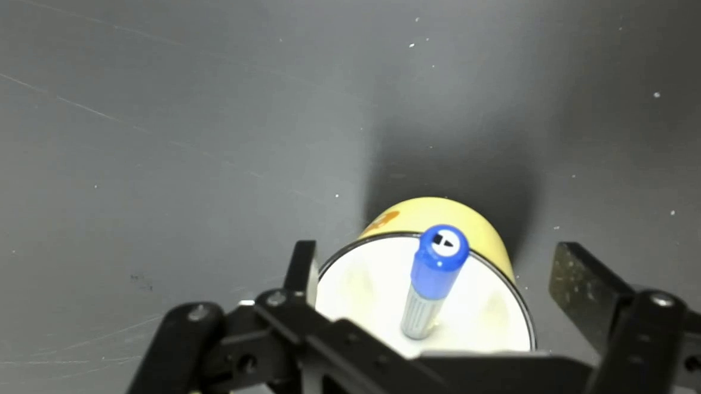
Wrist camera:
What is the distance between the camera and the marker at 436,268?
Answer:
Roughly 5.7 in
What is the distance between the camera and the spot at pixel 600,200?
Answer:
Roughly 8.9 in
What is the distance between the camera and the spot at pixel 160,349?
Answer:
Roughly 3.7 in
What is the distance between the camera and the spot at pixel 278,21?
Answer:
Roughly 9.9 in
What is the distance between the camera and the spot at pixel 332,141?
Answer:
Roughly 10.2 in
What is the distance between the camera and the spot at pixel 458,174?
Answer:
Roughly 9.6 in
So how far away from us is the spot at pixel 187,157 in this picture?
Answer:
Roughly 11.4 in
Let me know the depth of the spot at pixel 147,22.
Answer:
Roughly 10.8 in
